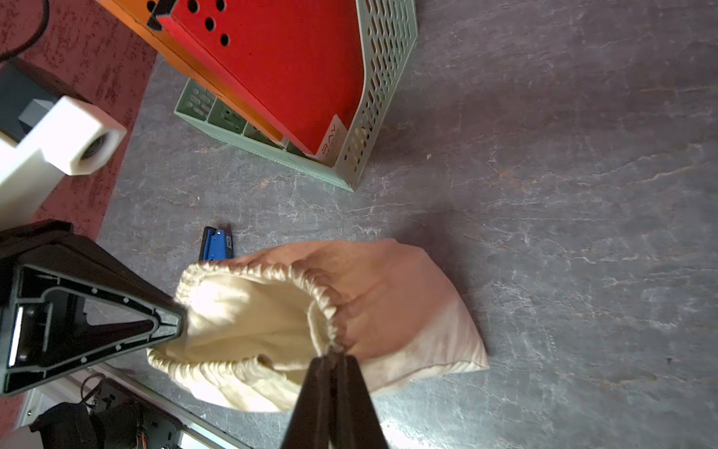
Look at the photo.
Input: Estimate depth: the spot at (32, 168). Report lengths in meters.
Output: About 0.127 meters
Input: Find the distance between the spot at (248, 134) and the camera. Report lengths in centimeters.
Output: About 42.7 centimeters
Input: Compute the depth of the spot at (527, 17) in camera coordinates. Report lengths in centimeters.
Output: About 42.3 centimeters
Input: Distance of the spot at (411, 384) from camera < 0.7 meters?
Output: Yep
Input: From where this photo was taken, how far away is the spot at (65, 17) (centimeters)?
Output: About 51.4 centimeters
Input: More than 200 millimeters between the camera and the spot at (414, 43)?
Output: Yep
